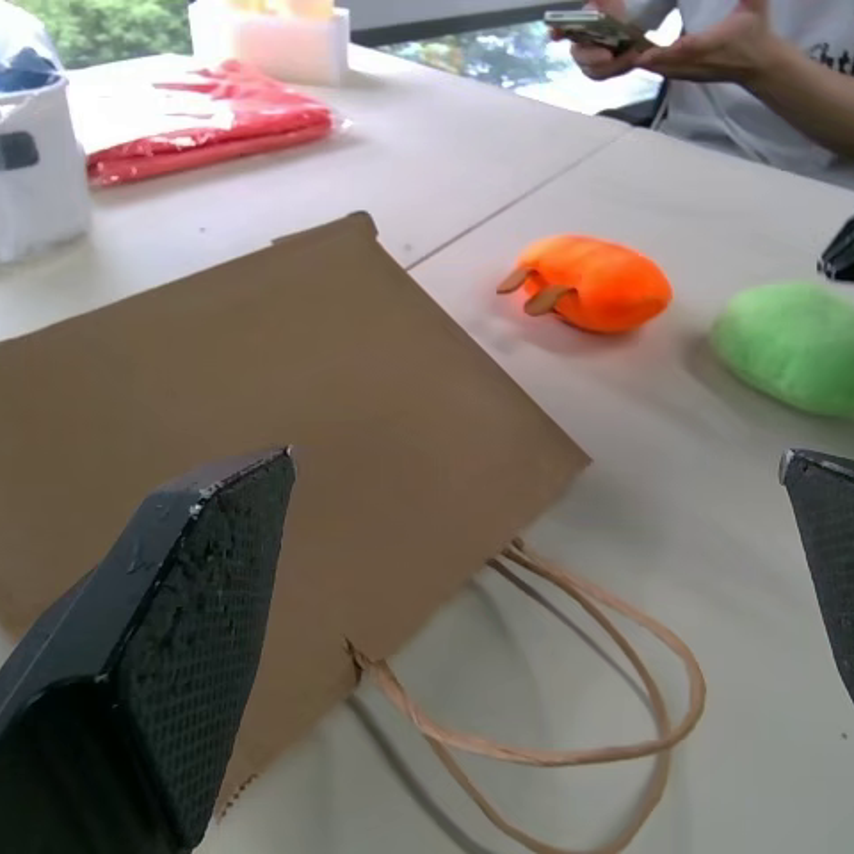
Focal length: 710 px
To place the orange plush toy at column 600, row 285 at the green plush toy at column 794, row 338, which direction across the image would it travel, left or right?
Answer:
right
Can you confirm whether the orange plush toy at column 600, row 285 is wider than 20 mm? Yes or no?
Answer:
yes
